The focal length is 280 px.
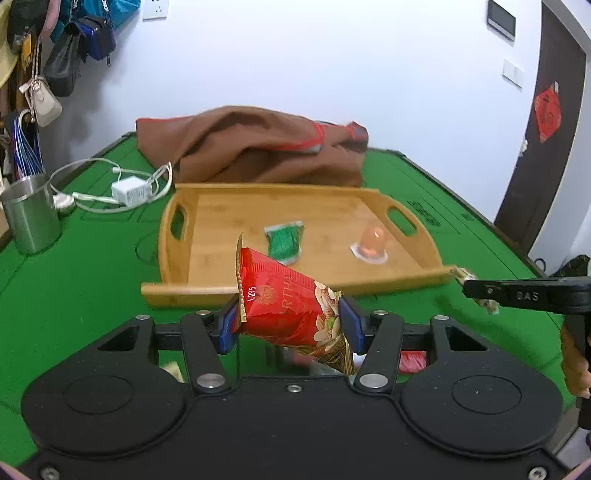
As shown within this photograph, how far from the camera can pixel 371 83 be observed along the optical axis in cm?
83.2

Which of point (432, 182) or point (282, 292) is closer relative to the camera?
point (282, 292)

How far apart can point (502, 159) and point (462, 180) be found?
29.6 cm

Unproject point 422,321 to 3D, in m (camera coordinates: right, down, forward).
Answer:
(0.145, 0.094, 0.284)

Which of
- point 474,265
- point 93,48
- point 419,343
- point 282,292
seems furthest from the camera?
point 93,48

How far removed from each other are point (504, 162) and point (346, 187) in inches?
45.63

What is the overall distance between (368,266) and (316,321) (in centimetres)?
22.3

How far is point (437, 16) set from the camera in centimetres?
68.3

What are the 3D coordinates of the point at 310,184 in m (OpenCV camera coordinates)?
(0.028, -0.102, 0.501)

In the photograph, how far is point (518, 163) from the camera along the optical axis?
1.212 m

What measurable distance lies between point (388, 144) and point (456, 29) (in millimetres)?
604

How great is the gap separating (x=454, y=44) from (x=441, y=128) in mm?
374

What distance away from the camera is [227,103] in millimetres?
809

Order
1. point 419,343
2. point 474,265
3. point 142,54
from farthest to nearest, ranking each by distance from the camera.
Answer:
1. point 142,54
2. point 474,265
3. point 419,343

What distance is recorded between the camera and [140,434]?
0.038 m

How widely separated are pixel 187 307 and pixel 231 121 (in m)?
0.345

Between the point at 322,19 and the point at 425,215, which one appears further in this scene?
the point at 322,19

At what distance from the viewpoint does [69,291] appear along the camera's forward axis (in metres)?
0.236

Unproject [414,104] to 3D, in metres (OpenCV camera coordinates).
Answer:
(0.450, -0.507, 0.889)

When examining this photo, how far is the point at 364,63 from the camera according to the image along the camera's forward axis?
0.788 m

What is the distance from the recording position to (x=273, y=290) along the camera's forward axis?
0.422 ft

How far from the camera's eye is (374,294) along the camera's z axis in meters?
0.313
